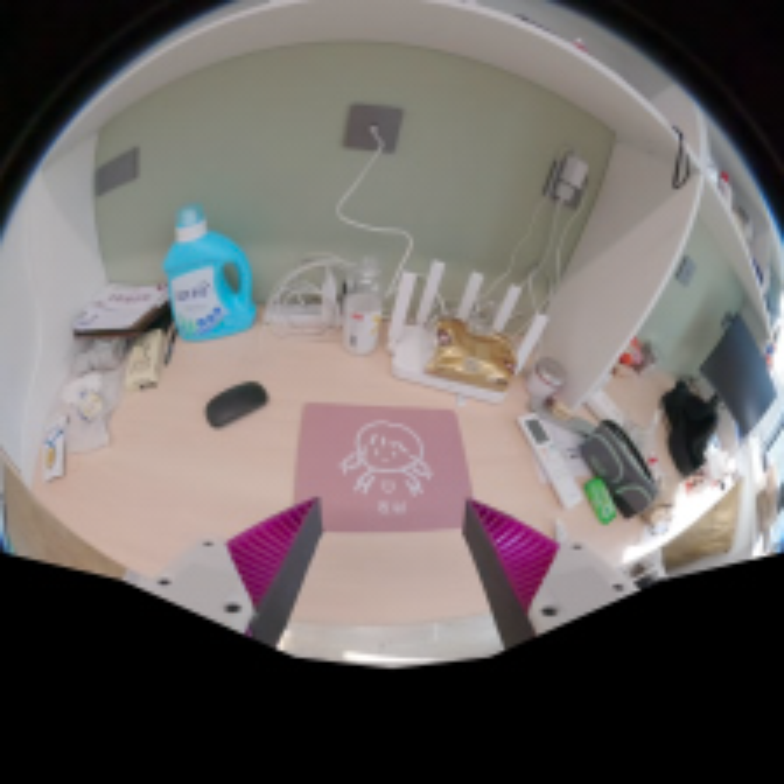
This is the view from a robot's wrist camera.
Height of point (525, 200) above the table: 33.5 cm
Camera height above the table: 41.0 cm
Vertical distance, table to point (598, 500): 2.0 cm
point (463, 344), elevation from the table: 9.3 cm
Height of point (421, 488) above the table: 0.0 cm
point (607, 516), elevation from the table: 1.8 cm
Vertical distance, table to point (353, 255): 14.0 cm
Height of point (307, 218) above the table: 21.3 cm
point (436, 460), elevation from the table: 0.0 cm
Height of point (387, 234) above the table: 19.6 cm
